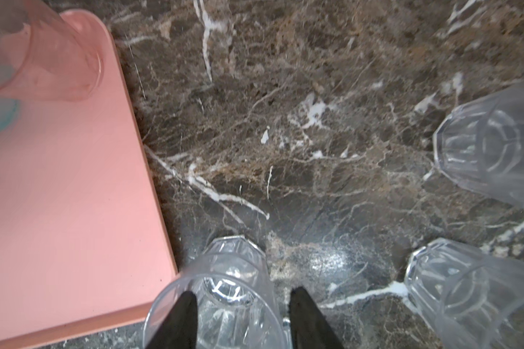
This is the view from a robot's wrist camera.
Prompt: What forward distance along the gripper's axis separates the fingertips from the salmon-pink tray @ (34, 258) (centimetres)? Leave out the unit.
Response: 11.8

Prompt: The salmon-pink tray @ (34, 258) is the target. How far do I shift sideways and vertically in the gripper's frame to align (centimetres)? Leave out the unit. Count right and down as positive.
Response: (-20.7, 10.1)

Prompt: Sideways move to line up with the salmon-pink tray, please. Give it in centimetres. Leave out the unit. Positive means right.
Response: -20.7

